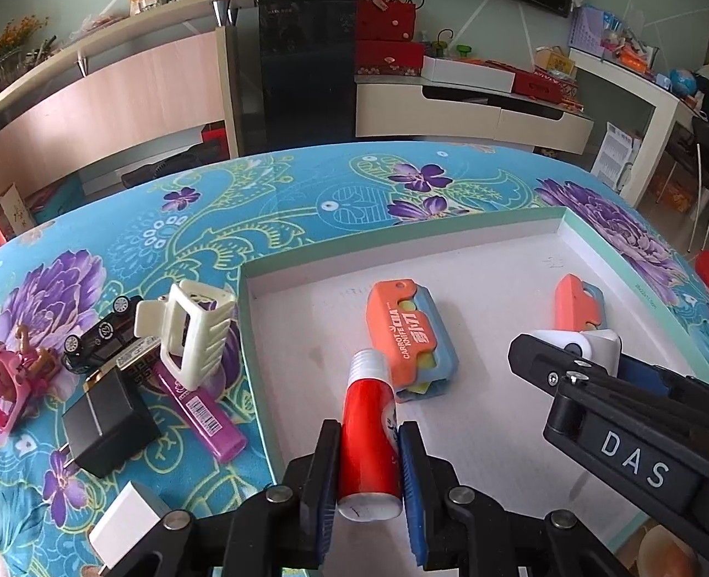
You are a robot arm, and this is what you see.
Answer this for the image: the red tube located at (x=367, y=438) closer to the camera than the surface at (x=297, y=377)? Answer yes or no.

yes

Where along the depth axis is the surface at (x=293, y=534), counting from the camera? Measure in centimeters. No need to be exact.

6 cm or so.

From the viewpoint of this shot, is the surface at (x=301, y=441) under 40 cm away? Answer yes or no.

yes

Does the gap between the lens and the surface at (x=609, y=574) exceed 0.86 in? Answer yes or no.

yes

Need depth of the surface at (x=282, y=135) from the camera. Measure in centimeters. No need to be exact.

About 115 cm.

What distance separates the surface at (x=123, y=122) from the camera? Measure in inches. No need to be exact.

The camera is 40 in from the surface at (x=123, y=122).

